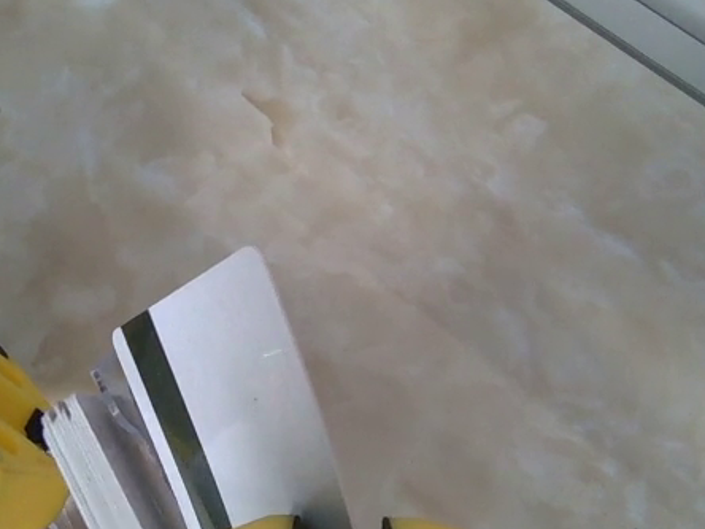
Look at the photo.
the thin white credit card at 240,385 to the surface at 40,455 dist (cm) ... 10
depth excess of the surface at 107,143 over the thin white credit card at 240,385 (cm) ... 16
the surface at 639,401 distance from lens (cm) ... 22
